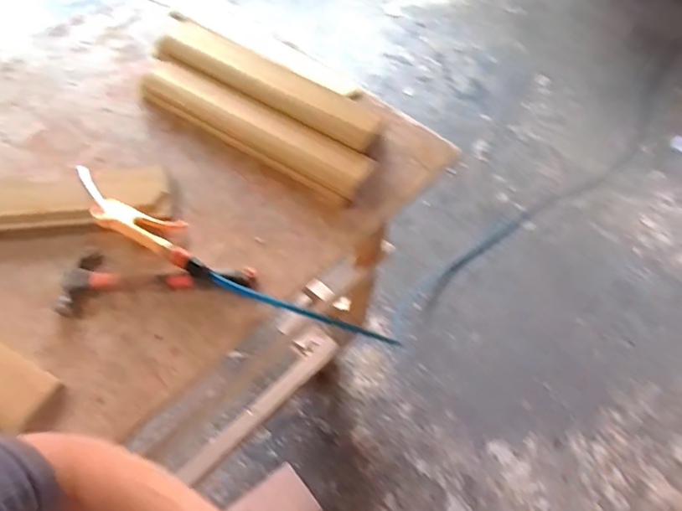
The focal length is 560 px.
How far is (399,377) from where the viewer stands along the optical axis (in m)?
1.606

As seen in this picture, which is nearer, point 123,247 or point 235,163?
point 123,247

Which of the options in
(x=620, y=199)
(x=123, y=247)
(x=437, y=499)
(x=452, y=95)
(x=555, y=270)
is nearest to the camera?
(x=123, y=247)

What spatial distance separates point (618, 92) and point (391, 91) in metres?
1.047

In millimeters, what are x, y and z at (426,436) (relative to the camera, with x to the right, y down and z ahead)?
(221, 464, 1449)

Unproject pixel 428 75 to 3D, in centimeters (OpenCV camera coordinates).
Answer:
(37.0, -75.9, 238.3)

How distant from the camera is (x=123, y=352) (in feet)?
2.500

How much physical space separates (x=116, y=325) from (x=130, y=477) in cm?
47.0

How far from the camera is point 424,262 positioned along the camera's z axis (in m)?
1.843

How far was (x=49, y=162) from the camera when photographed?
0.958m

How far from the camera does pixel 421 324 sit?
1702 millimetres

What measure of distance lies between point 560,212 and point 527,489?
104.3 cm

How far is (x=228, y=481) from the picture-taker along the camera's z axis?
4.667ft

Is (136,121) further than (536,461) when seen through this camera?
No

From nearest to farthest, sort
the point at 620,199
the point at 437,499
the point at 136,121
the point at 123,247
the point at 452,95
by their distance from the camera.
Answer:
the point at 123,247, the point at 136,121, the point at 437,499, the point at 620,199, the point at 452,95

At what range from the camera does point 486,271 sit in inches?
72.46

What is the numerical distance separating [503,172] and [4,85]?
1619 mm

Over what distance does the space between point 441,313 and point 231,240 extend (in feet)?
3.253

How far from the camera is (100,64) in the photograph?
3.723ft

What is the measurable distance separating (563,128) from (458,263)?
2.838 feet

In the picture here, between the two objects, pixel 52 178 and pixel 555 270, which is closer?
pixel 52 178

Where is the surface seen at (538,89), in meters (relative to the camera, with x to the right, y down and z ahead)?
(0.841, -0.709, 2.404)

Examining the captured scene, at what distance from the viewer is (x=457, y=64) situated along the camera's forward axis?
2.482 metres
